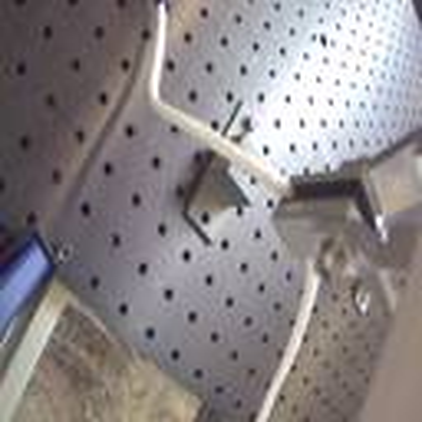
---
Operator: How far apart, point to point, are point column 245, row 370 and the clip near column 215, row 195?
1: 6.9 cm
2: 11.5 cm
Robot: 2
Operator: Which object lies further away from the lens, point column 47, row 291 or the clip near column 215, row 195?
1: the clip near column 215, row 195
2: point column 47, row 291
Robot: 1
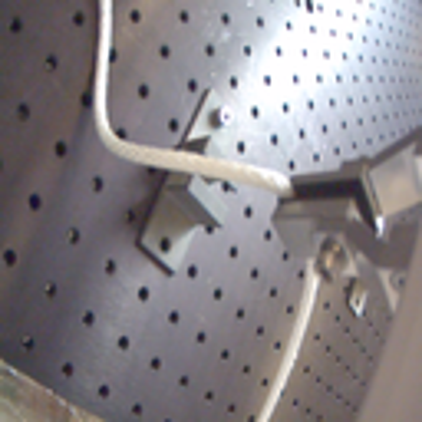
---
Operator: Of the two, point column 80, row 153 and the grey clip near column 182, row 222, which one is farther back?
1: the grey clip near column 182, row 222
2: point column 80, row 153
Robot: 1
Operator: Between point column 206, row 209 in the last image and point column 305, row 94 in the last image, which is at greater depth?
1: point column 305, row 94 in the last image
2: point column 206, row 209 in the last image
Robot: 1
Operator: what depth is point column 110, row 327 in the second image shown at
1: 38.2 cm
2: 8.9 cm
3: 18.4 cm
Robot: 3
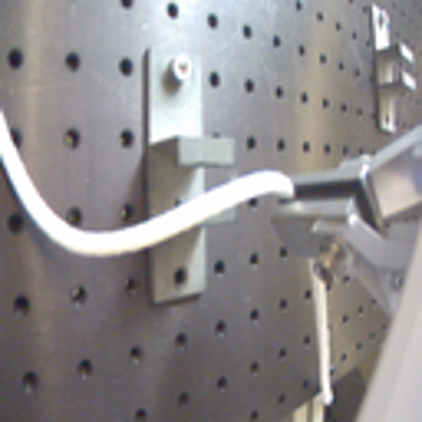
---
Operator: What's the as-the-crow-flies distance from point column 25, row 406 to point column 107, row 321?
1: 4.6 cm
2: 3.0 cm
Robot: 1
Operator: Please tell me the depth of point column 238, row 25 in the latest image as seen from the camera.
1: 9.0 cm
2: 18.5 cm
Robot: 2
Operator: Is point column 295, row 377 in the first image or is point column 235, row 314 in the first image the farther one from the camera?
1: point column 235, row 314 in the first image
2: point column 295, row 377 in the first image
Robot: 2
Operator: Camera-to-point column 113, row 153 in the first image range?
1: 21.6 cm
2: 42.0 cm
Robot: 1
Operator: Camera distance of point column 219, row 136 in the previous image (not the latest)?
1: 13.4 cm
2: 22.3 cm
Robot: 2
